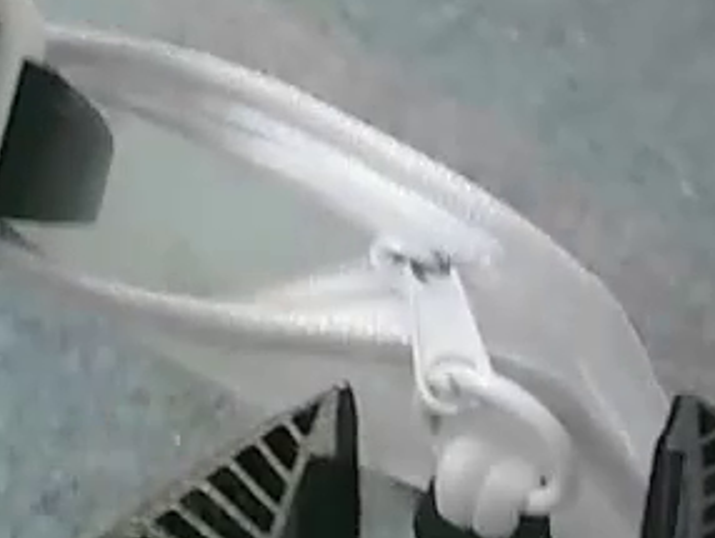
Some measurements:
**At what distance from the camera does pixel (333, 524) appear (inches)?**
4.9

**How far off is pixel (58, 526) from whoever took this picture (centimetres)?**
35.4

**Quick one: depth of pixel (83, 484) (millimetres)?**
363

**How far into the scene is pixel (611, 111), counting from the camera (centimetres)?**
45.3

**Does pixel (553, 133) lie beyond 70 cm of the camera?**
no

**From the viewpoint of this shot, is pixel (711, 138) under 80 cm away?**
yes

